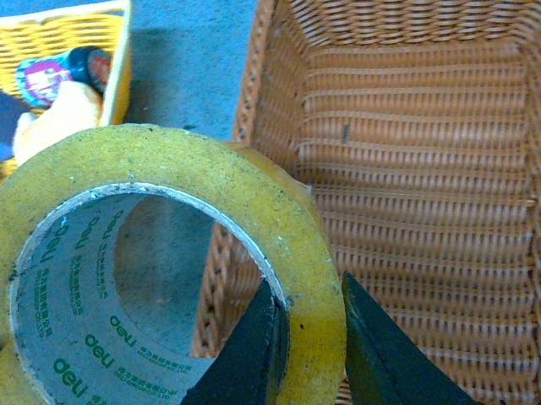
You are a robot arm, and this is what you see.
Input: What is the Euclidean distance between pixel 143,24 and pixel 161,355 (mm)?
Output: 373 millimeters.
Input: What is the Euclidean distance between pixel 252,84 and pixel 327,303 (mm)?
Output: 196 millimeters.
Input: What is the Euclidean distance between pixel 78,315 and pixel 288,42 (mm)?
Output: 252 millimeters.
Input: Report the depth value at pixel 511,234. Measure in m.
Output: 0.225 meters.
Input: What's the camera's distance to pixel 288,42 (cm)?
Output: 27.8 centimeters.
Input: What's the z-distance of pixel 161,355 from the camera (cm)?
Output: 13.2 centimeters.
